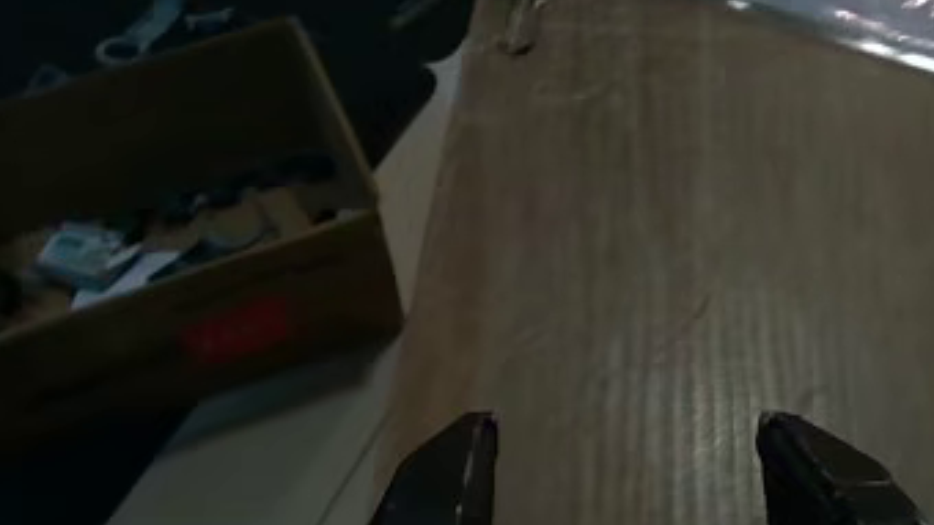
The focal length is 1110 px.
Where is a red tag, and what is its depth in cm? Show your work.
Pixel: (234, 333)
Edges: (190, 352), (290, 314)
Size in pixels = √((290 - 190)² + (352 - 314)²) = 107 px
Physical size ≈ 9.1 cm
Distance from the camera = focal length × physical size / size in pixels = 1110 × 9.1 / 107 = 94.4 cm
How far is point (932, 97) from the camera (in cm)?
23.4
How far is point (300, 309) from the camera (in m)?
0.97
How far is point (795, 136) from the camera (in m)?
0.23
